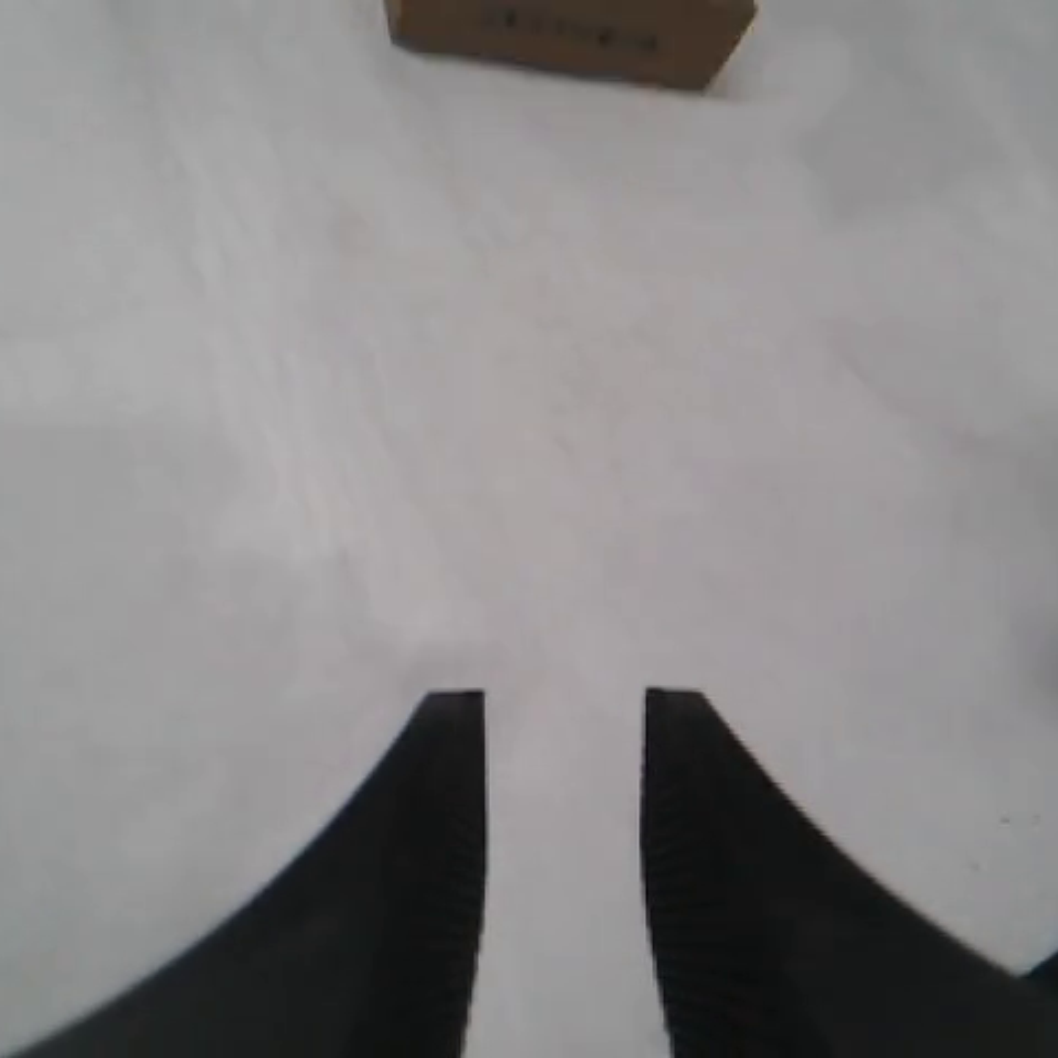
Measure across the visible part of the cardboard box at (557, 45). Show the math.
Real size ~ 14.1 cm
Endpoints: (406, 45), (735, 45)
Size in the image = 735 - 406 = 329 px
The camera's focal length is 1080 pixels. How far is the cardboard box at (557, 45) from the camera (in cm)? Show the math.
Distance = focal length * real size / size in the image = 1080 * 14.1 / 329 = 46.3 cm
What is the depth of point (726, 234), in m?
0.473
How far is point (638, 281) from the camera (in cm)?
44.4
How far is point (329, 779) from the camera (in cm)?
31.8
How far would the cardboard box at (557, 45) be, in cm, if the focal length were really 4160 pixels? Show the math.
Distance = focal length * real size / size in the image = 4160 * 14.1 / 329 = 178.3 cm
